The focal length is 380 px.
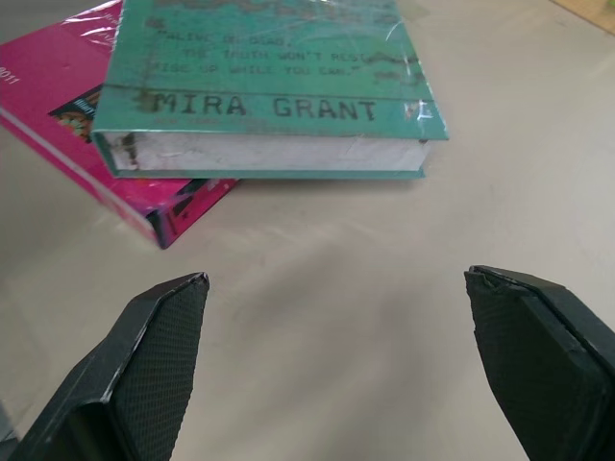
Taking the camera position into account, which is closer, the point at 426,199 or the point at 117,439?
the point at 117,439

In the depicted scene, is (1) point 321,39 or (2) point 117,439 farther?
(1) point 321,39

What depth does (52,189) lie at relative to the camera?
18.2cm

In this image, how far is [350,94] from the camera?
18.6 cm

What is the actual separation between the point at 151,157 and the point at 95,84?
6.5 cm

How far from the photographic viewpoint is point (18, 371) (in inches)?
5.36

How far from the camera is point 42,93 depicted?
0.606ft

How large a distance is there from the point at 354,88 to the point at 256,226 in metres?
0.09

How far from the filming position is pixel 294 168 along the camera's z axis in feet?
0.60

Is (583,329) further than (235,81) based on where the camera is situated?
No

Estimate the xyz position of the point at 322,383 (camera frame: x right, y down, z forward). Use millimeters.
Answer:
(8, 59, 144)

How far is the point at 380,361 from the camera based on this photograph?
0.15 m

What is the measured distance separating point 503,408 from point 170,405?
7.0 cm

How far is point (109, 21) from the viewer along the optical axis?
0.22 m

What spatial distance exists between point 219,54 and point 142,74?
3.9cm

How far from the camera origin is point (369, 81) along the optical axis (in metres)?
0.20

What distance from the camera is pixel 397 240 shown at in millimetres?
195

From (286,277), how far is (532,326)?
11.5cm

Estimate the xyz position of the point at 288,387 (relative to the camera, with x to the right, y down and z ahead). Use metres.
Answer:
(-0.005, 0.059, 0.141)

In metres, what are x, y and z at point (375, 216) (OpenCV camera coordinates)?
(0.039, -0.007, 0.202)

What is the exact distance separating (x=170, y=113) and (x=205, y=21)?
7.2cm
